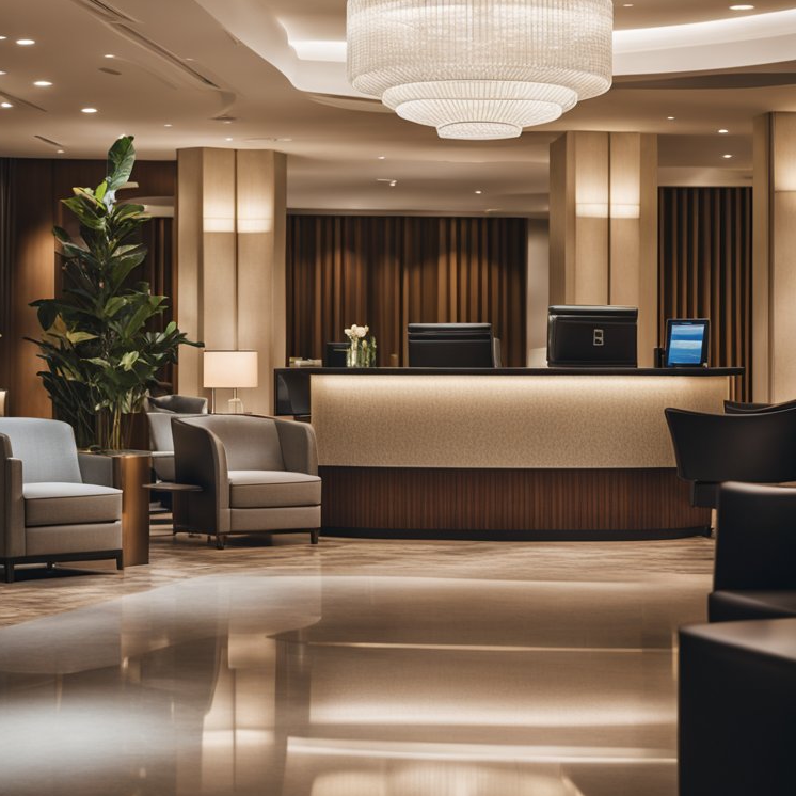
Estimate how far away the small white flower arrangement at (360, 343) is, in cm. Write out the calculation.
Endpoints: (357, 324), (357, 368)
Actual span ≈ 33.3 cm
Apparent span = 368 - 324 = 44 px
Focal length ≈ 1490 px
Distance = focal length · actual span / apparent span = 1490 · 33.3 / 44 = 1127.7 cm
